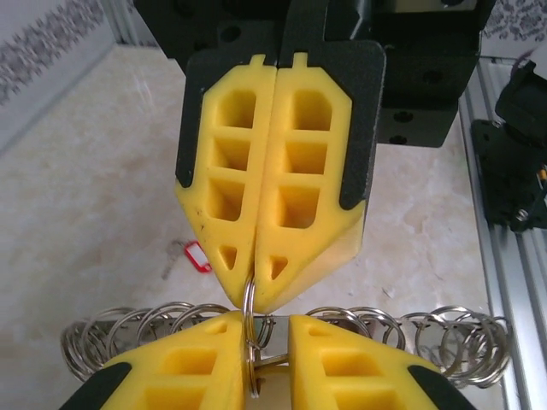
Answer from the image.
How far sideways must you move the gripper to be aligned with the red-tagged key? Tell me briefly. Best guess: 3.5 in left.
Robot, how far forward along the gripper's pointing direction is the red-tagged key from your fingertips? Tell me briefly. 10.5 in ahead.
